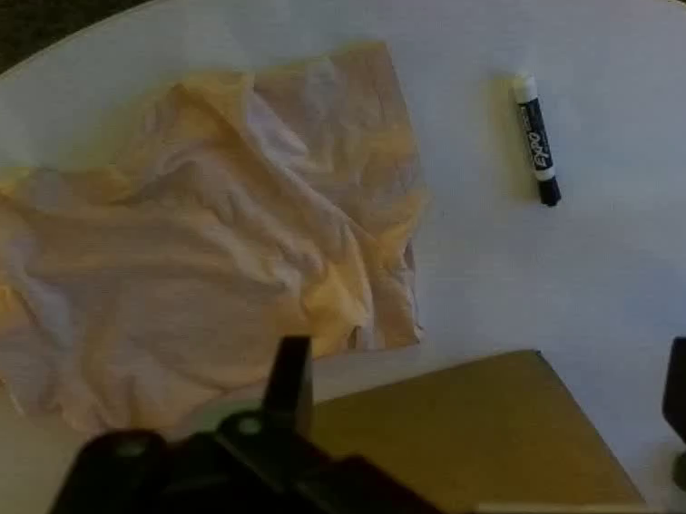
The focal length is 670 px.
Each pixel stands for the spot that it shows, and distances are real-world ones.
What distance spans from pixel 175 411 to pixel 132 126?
282mm

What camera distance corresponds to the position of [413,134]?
0.578 meters

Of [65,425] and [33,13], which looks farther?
[33,13]

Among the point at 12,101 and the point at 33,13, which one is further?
the point at 33,13

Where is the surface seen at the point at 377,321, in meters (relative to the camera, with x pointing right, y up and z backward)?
(0.034, -0.062, -0.640)

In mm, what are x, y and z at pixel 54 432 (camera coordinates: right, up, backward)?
(-283, -174, -664)

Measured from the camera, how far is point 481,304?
654mm

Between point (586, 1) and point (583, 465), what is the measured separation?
0.375 m

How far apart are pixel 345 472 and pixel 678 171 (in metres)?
0.617

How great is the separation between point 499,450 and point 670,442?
31.7 cm

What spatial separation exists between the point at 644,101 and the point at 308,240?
324mm

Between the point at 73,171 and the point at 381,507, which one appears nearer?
the point at 381,507

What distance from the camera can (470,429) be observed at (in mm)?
576

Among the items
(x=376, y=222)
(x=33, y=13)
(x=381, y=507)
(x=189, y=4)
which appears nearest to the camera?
(x=381, y=507)

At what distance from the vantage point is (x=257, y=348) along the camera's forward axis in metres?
0.644

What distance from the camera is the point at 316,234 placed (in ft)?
1.979

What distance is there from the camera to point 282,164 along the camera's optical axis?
57.1 cm

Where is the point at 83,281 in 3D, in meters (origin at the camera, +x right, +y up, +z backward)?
(-0.231, -0.022, -0.602)

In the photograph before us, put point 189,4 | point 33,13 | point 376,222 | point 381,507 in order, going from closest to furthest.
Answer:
point 381,507, point 189,4, point 376,222, point 33,13

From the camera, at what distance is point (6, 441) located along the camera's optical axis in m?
0.663

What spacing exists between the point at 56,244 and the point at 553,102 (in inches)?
17.71

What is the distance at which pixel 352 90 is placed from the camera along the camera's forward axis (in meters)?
0.560

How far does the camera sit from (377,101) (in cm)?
56.5
